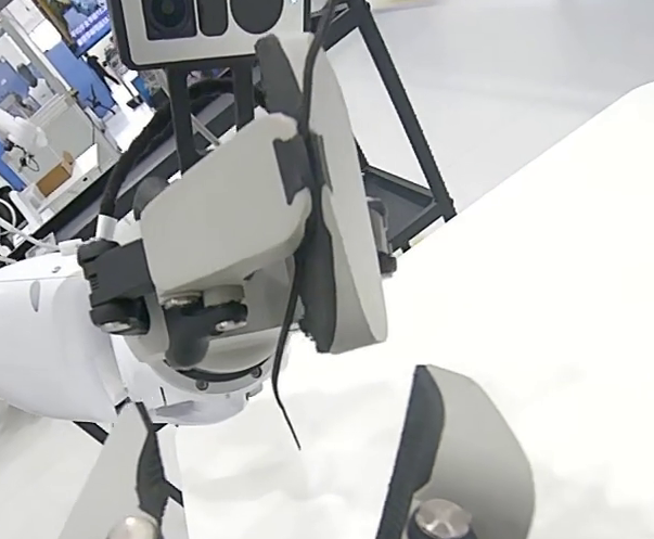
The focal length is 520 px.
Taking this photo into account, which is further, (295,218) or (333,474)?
(333,474)

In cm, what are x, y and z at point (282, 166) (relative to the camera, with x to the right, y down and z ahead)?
(-0.7, -1.5, 8.7)

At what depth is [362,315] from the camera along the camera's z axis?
9.6 cm

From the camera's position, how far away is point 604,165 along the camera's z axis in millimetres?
482

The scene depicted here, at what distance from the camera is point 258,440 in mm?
431

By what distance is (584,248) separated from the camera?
417 mm

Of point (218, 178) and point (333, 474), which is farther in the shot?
point (333, 474)

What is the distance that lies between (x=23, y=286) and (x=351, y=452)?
0.816ft

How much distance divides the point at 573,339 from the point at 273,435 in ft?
0.795

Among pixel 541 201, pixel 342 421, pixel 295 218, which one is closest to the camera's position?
pixel 295 218

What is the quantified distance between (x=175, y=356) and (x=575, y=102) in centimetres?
191.2

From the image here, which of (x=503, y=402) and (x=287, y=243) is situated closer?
(x=287, y=243)

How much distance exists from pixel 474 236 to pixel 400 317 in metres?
0.104

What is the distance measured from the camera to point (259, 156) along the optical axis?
90 mm

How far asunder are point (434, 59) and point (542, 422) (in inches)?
103.53

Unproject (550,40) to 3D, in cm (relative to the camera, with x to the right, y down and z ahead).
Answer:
(87.0, -87.9, 223.5)

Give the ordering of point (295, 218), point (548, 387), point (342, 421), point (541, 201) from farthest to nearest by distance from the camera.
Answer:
point (541, 201), point (342, 421), point (548, 387), point (295, 218)

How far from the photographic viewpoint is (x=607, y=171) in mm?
475

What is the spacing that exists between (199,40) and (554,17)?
2599 millimetres

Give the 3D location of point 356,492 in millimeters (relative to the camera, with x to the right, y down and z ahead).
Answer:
(20, 157, 345)

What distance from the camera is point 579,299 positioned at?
15.00 inches

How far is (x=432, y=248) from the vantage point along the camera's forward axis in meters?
0.512

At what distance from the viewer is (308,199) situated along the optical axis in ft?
0.282
